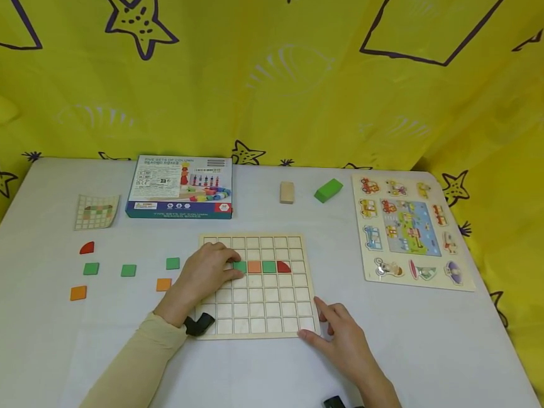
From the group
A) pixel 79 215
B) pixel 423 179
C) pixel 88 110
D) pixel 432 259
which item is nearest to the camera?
pixel 88 110

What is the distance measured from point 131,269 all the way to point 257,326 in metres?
0.267

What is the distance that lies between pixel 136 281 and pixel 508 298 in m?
0.694

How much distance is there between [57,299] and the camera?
498 millimetres

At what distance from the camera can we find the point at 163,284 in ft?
1.783

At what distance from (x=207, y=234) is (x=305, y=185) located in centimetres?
26.5

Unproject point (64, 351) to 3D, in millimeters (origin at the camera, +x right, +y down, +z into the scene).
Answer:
(-340, 271, 458)

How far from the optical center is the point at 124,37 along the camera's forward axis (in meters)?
0.399

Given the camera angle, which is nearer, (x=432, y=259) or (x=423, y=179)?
(x=432, y=259)

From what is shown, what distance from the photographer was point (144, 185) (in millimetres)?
622

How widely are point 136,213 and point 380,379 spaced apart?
53.4 cm

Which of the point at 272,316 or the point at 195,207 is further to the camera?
the point at 195,207

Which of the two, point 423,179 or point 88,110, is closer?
point 88,110

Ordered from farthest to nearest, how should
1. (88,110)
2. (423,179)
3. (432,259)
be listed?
(423,179) > (432,259) > (88,110)

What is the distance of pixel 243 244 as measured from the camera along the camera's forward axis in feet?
2.011

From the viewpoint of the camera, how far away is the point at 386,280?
23.99 inches

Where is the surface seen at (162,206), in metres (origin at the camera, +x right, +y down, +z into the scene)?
(-0.230, 0.007, 0.607)

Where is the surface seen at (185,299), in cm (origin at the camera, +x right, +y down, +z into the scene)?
(-13.4, 16.6, 45.1)

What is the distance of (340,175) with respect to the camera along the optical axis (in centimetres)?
74.8

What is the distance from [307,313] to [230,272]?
0.162 metres

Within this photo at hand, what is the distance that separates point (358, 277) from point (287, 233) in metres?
0.168

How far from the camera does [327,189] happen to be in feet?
2.292

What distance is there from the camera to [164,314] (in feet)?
1.426
